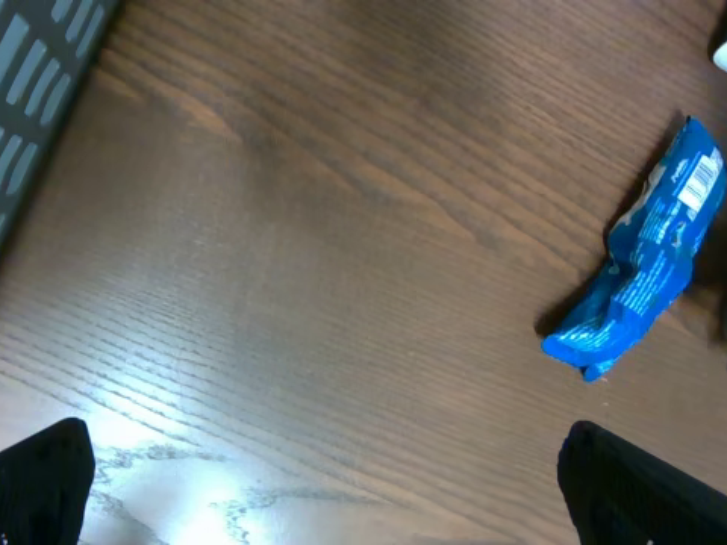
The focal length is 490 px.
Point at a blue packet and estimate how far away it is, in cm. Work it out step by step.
Location: (658, 233)
Endpoints: (575, 365), (720, 153)
Apparent size = √((720 − 575)² + (365 − 153)²) = 257 px
True size ≈ 16.4 cm
Distance = focal length × true size ÷ apparent size = 490 × 16.4 ÷ 257 = 31.3 cm
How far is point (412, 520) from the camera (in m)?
0.325
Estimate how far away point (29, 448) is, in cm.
8.1
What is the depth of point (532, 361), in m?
0.333
